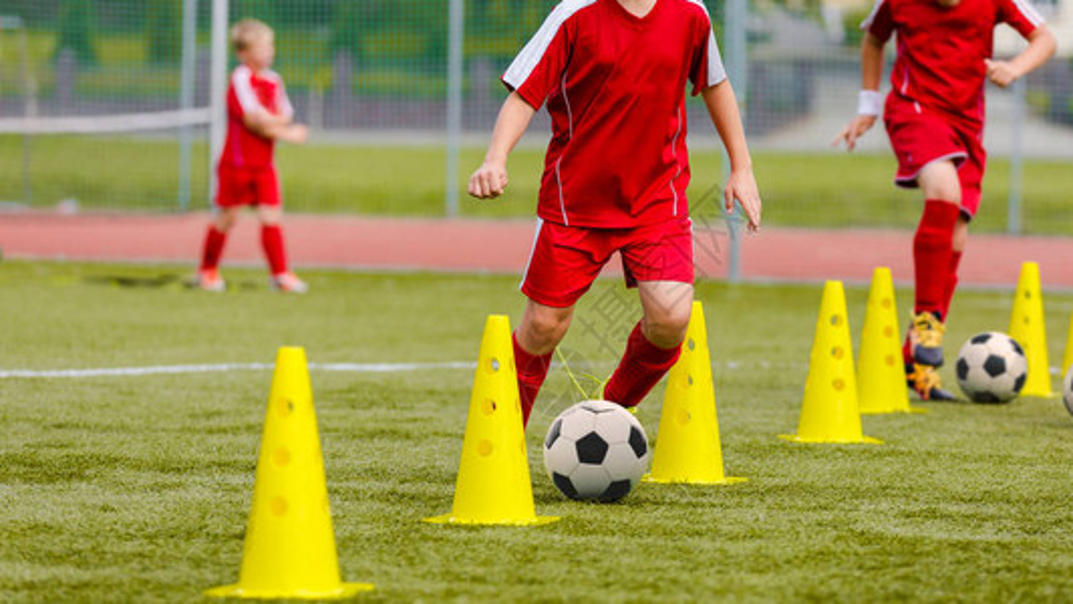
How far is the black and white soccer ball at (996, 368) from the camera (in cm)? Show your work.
Endpoints: (954, 369), (1028, 368)
Physical size ~ 30.2 cm
Apparent size = sqrt((1028 - 954)**2 + (369 - 368)**2) = 74 px
Focal length ~ 3610 px
Depth = focal length * physical size / apparent size = 3610 * 30.2 / 74 = 1473.3 cm
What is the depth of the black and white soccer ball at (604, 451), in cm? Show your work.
Endpoints: (542, 453), (652, 453)
Physical size ~ 29.8 cm
Apparent size = 652 - 542 = 110 px
Depth = focal length * physical size / apparent size = 3610 * 29.8 / 110 = 978.0 cm
